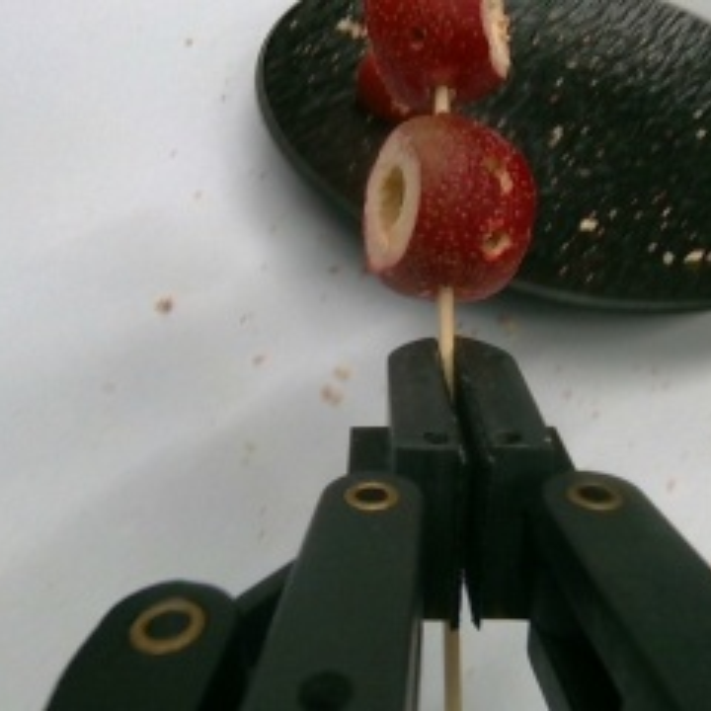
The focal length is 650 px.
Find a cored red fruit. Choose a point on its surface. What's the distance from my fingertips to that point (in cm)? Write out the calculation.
Where the fingertips would meet: at (434, 398), depth: about 11.4 cm
Cored red fruit: at (451, 185), depth: about 8.1 cm
Forward = object depth - fingertip depth = 8.1 - 11.4 = -3.3 cm
Right of the fingertips: about -0.1 cm
Down from the fingertips: about -2.9 cm
Distance = sqrt(forward^2 + right^2 + down^2) = sqrt((-3.3)^2 + (-0.1)^2 + (-2.9)^2) = 4.4 cm
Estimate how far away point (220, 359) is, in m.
0.171
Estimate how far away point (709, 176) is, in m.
0.228
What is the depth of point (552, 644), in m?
0.072
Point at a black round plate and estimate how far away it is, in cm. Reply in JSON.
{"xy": [682, 149], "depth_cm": 23.9}
